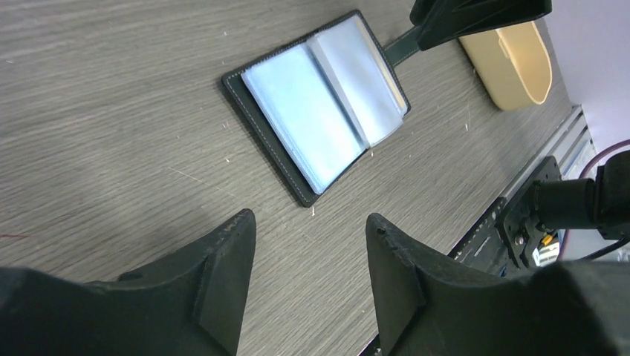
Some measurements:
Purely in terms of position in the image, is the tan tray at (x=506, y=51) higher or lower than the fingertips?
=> higher
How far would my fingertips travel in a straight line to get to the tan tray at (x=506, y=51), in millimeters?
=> 333
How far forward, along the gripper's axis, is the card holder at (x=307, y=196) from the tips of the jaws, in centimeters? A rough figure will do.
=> 5
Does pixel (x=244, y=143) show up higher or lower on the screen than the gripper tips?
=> higher
